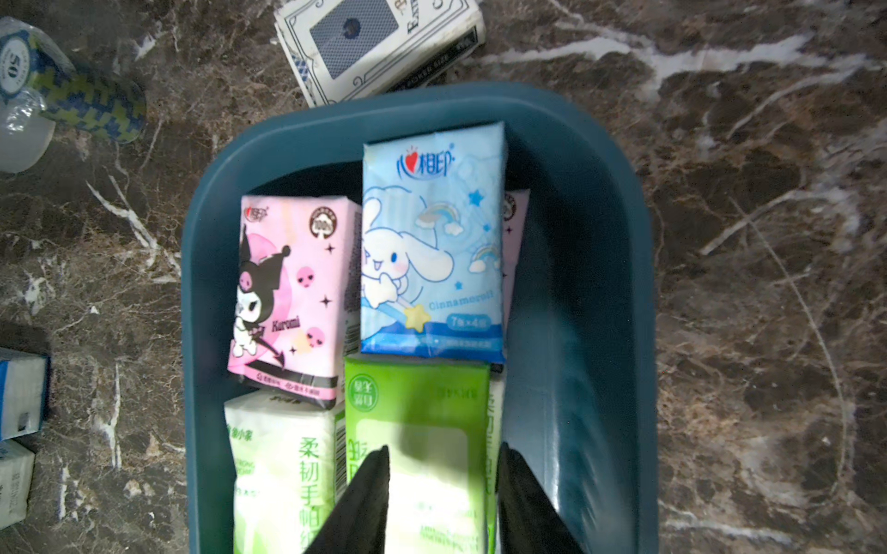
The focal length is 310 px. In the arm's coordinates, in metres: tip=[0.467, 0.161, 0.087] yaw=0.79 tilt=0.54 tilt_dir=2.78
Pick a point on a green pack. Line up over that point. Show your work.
Green pack: pixel (417, 407)
Spot straight below the gripper: (447, 447)
Gap right in the image: about -0.011 m
Gap up in the image: about 0.011 m
Image right, in the arm's axes = (cos(yaw), sin(yaw)) = (cos(0.79), sin(0.79)) = (0.704, 0.710)
Image up, in the arm's axes = (-sin(yaw), cos(yaw)) = (-0.710, 0.704)
Move = gap right * image right + gap up * image up = -0.011 * (0.704, 0.710) + 0.011 * (-0.710, 0.704) = (-0.016, 0.000) m
New position = tip + move = (0.467, 0.161) + (-0.016, 0.000) = (0.451, 0.161) m
Length of the move = sqrt((-0.016)^2 + 0.000^2) = 0.016 m
Lined up already (within 0.02 m)? 0.016 < 0.02, so yes
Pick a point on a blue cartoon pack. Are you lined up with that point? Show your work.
Blue cartoon pack: pixel (432, 249)
Spot straight below the gripper: (447, 447)
Gap right in the image: about -0.006 m
Gap up in the image: about 0.062 m
Image right, in the arm's axes = (cos(yaw), sin(yaw)) = (cos(0.79), sin(0.79)) = (0.704, 0.710)
Image up, in the arm's axes = (-sin(yaw), cos(yaw)) = (-0.710, 0.704)
Move = gap right * image right + gap up * image up = -0.006 * (0.704, 0.710) + 0.062 * (-0.710, 0.704) = (-0.048, 0.039) m
New position = tip + move = (0.467, 0.161) + (-0.048, 0.039) = (0.419, 0.200) m
Length of the move = sqrt((-0.048)^2 + 0.039^2) = 0.062 m
Lined up (within 0.02 m)? 0.062 >= 0.02, so no
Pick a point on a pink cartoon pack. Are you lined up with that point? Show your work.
Pink cartoon pack: pixel (293, 288)
Spot straight below the gripper: (447, 447)
Gap right in the image: about -0.061 m
Gap up in the image: about 0.048 m
Image right, in the arm's axes = (cos(yaw), sin(yaw)) = (cos(0.79), sin(0.79)) = (0.704, 0.710)
Image up, in the arm's axes = (-sin(yaw), cos(yaw)) = (-0.710, 0.704)
Move = gap right * image right + gap up * image up = -0.061 * (0.704, 0.710) + 0.048 * (-0.710, 0.704) = (-0.077, -0.010) m
New position = tip + move = (0.467, 0.161) + (-0.077, -0.010) = (0.390, 0.151) m
Length of the move = sqrt((-0.077)^2 + (-0.010)^2) = 0.078 m
Lined up (within 0.02 m)? 0.078 >= 0.02, so no
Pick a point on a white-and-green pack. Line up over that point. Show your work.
White-and-green pack: pixel (277, 460)
Spot straight below the gripper: (447, 447)
Gap right in the image: about -0.067 m
Gap up in the image: about -0.013 m
Image right, in the arm's axes = (cos(yaw), sin(yaw)) = (cos(0.79), sin(0.79)) = (0.704, 0.710)
Image up, in the arm's axes = (-sin(yaw), cos(yaw)) = (-0.710, 0.704)
Move = gap right * image right + gap up * image up = -0.067 * (0.704, 0.710) + (-0.013) * (-0.710, 0.704) = (-0.038, -0.057) m
New position = tip + move = (0.467, 0.161) + (-0.038, -0.057) = (0.429, 0.104) m
Length of the move = sqrt((-0.038)^2 + (-0.057)^2) = 0.069 m
Lined up already (within 0.02 m)? 0.069 >= 0.02, so no
